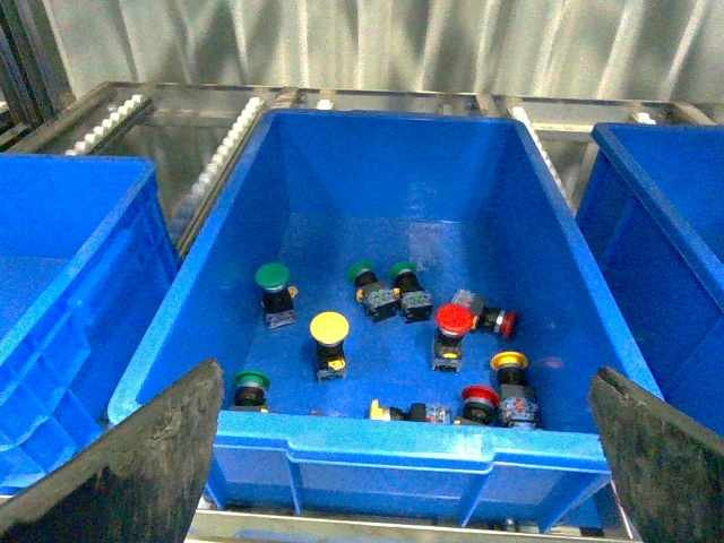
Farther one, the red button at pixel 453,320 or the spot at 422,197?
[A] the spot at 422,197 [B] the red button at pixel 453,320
[A]
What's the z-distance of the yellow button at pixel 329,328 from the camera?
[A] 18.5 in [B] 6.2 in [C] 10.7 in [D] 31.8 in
[A]
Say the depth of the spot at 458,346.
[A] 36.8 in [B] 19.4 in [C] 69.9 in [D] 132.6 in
[B]
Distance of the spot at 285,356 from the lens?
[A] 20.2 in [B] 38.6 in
[A]
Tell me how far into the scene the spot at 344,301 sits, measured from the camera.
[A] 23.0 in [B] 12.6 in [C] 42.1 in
[A]
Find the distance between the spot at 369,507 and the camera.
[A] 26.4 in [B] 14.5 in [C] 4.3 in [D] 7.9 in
[B]
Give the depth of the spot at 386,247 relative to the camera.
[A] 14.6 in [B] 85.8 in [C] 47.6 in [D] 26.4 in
[D]
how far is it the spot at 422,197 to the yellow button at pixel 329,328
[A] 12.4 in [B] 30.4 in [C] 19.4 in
[A]
